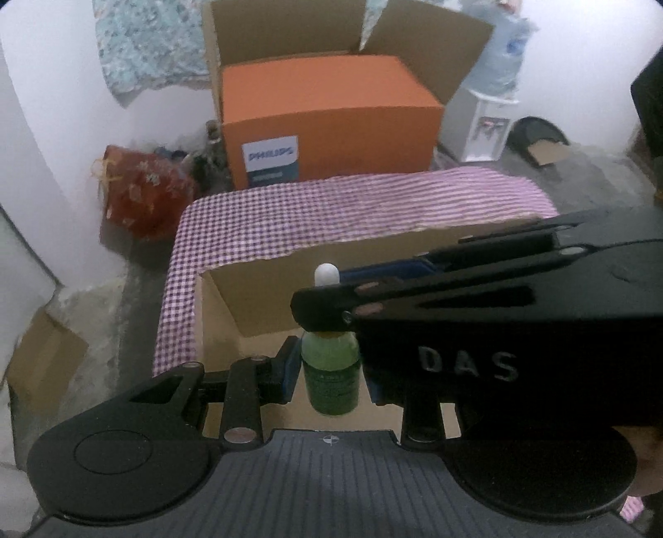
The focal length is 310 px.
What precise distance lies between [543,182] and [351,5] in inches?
48.02

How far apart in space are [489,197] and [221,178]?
100.4cm

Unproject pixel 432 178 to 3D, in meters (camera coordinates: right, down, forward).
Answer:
(0.146, -0.137, 0.424)

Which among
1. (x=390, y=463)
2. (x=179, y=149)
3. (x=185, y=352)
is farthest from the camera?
(x=179, y=149)

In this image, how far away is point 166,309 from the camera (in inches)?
11.87

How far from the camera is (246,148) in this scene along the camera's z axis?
0.483 meters

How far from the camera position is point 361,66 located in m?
0.543

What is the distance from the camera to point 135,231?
753 mm

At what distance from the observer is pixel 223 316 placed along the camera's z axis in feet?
0.741

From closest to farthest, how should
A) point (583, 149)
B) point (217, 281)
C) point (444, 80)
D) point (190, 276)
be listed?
point (217, 281) < point (190, 276) < point (444, 80) < point (583, 149)

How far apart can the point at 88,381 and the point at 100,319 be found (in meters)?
0.209

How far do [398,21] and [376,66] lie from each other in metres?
0.219

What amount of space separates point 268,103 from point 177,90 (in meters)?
0.774

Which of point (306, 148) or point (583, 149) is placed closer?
point (306, 148)

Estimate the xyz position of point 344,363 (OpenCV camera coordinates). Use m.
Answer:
(0.005, 0.040, 0.132)

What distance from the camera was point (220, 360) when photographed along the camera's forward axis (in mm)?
198

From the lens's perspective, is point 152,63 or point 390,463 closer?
point 390,463

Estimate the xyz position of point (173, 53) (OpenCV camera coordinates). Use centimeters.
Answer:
(-57.3, -78.5, 79.7)

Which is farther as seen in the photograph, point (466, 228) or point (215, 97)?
point (215, 97)

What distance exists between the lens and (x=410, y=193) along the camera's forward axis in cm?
40.6

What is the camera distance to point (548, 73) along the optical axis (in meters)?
1.128

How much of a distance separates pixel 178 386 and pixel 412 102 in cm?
57.7

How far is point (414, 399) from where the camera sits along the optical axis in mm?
80
